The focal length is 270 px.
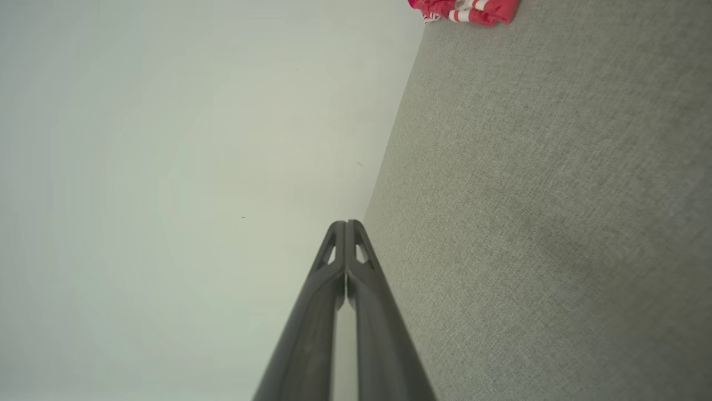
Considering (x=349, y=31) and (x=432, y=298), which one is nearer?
(x=432, y=298)

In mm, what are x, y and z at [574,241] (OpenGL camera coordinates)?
(108, -10, -132)

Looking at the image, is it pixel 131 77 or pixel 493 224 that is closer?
pixel 493 224

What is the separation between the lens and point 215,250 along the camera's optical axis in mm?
684

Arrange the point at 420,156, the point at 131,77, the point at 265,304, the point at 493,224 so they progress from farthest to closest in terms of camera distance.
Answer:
the point at 265,304 → the point at 131,77 → the point at 420,156 → the point at 493,224

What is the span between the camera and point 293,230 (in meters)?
0.675

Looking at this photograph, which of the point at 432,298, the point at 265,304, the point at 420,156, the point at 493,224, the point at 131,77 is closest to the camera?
the point at 493,224

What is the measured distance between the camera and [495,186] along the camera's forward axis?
0.186 meters

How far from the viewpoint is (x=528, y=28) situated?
17.9cm

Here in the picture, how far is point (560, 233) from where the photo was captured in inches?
5.47

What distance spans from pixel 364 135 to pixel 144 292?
0.672 metres

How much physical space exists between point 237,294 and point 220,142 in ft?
1.369

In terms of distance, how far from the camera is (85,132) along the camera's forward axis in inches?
19.77

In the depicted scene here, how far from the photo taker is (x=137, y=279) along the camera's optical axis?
66.5 cm

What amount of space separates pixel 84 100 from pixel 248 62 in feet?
1.023

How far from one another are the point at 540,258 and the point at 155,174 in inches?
27.29

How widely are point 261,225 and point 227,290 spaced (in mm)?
233

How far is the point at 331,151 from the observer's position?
0.592 meters

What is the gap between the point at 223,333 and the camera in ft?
2.705

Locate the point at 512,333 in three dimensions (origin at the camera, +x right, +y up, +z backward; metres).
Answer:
(0.091, -0.066, -0.157)

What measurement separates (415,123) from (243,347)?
849mm

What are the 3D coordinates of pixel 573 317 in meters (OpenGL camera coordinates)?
(0.104, -0.046, -0.128)

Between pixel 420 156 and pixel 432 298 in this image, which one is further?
pixel 420 156
